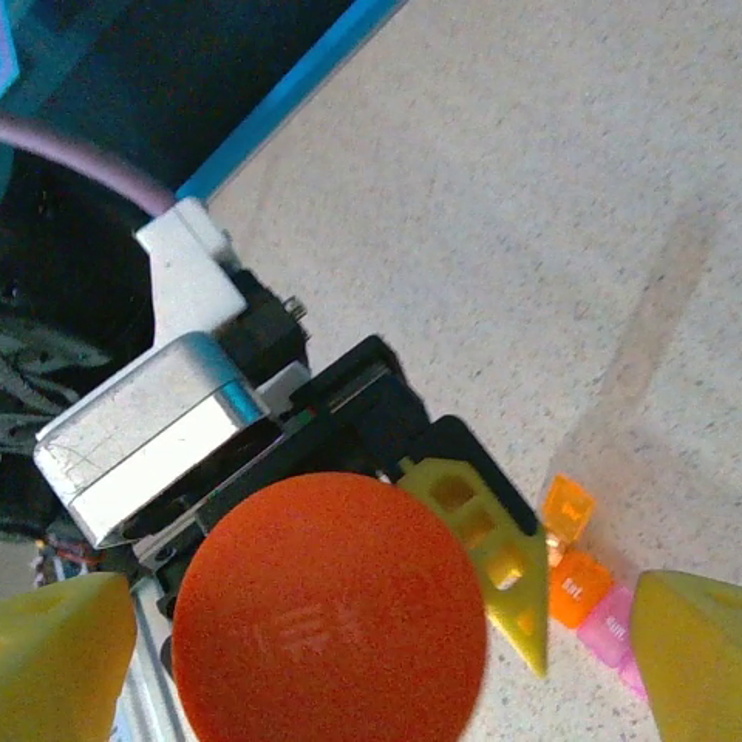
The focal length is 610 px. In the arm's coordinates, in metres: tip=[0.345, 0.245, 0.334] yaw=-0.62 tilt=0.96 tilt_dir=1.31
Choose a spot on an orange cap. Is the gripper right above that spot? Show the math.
Orange cap: pixel (330, 619)
Going straight down, the gripper lands at: (380, 601)
Error right in the picture ≈ -0.004 m
Error up in the picture ≈ -0.003 m
Picture right, in the arm's axes = (cos(yaw), sin(yaw)) = (cos(-0.62), sin(-0.62)) = (0.814, -0.581)
Picture up, in the arm's axes = (-sin(yaw), cos(yaw)) = (0.581, 0.814)
Move = error right · picture right + error up · picture up = -0.004 · (0.814, -0.581) + (-0.003) · (0.581, 0.814) = (-0.005, 0.000) m
New position = tip + move = (0.345, 0.245) + (-0.005, 0.000) = (0.340, 0.245) m
Distance to move = √((-0.005)² + 0.000²) = 0.005 m
Lined up (within 0.02 m)? 0.005 < 0.02, so yes
